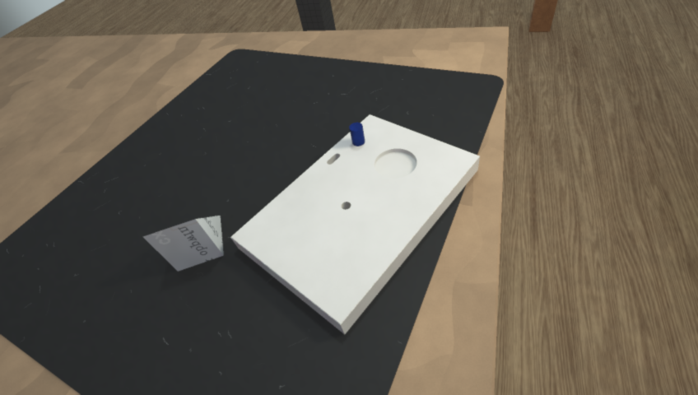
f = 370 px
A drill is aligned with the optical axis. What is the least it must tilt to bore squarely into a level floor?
42 degrees
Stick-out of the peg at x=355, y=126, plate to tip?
2.1 centimeters
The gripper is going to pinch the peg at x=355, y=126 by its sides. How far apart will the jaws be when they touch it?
1.4 centimeters
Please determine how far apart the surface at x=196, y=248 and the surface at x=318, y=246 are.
11.2 centimeters
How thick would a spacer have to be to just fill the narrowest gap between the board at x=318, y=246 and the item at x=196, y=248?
1.5 centimeters
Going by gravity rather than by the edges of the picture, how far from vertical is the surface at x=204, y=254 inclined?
0 degrees
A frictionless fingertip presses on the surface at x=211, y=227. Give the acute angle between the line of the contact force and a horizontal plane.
0 degrees
